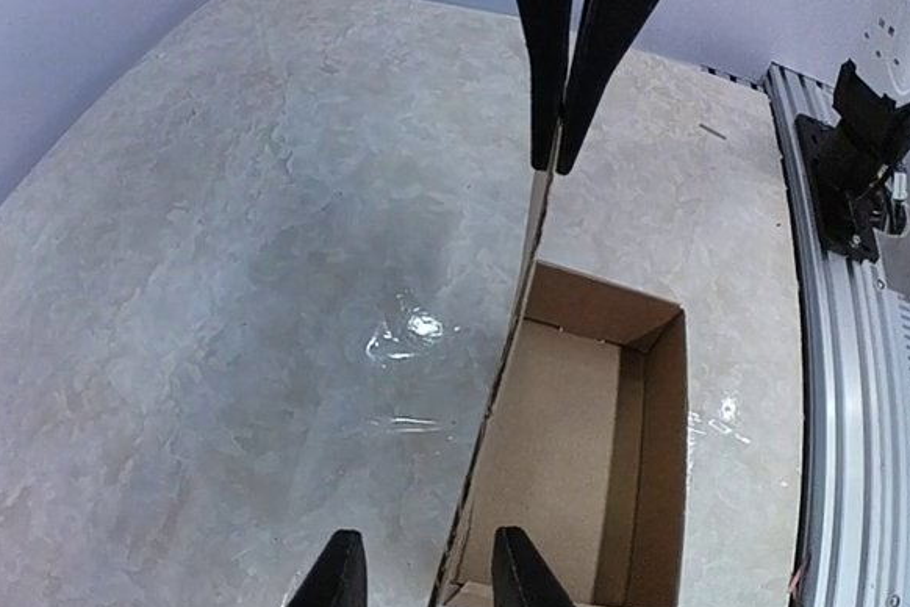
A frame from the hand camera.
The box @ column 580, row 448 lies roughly 23.4 cm from the fingertips.
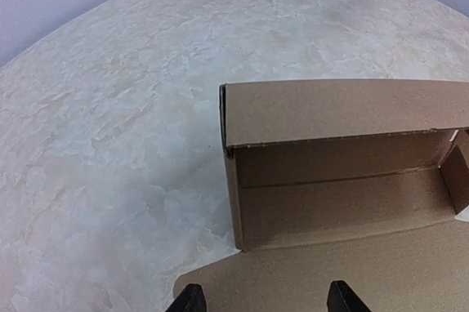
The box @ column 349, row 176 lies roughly 14.5 cm from the fingertips.
